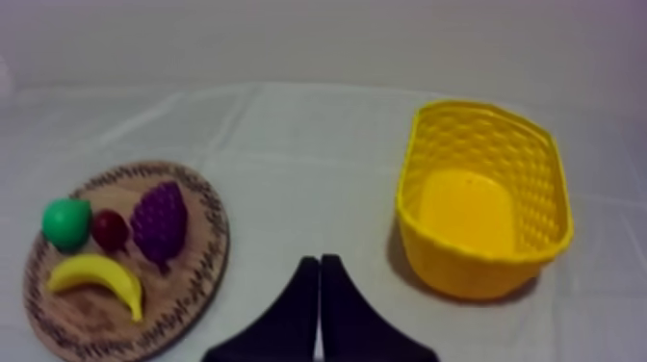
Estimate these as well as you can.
Need depth of point [532, 170] from the camera. Answer: 0.428m
How far from the camera would you say point [567, 270] is? Answer: 0.387m
Depth reading at point [341, 229]? Answer: 0.440m
which one is more distant point [349, 95] or point [112, 212] Answer: point [349, 95]
Is point [260, 233] nearer to the point the photo was taken from than point [491, 49]? True or false? Answer: true
